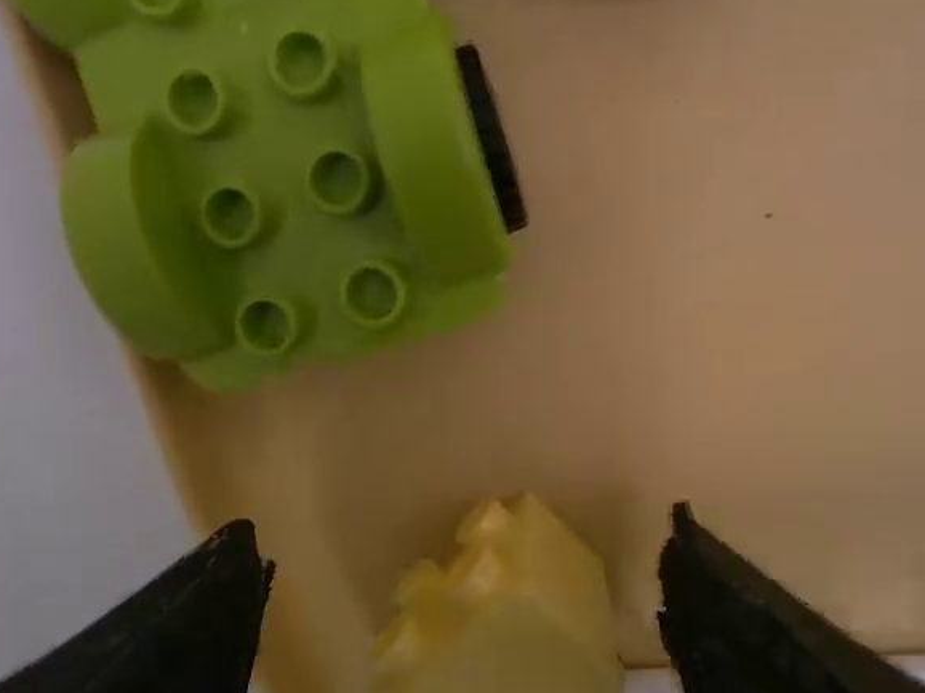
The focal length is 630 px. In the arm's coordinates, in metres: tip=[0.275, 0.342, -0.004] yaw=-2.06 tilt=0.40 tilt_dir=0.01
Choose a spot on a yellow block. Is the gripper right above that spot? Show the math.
Yellow block: at (519, 620)
Going straight down, the gripper lands at: (466, 533)
Gap right in the picture ~ 0.010 m
Gap up in the picture ~ -0.007 m
Picture right, in the arm's axes = (cos(yaw), sin(yaw)) = (cos(-2.06), sin(-2.06)) = (-0.470, -0.883)
Picture up, in the arm's axes = (-sin(yaw), cos(yaw)) = (0.883, -0.470)
Move = gap right * picture right + gap up * picture up = 0.010 * (-0.470, -0.883) + (-0.007) * (0.883, -0.470) = (-0.011, -0.006) m
Target = tip + move = (0.275, 0.342) + (-0.011, -0.006) = (0.264, 0.336) m
Distance to move = sqrt((-0.011)**2 + (-0.006)**2) = 0.013 m
Lined up (within 0.02 m)? 0.013 < 0.02, so yes
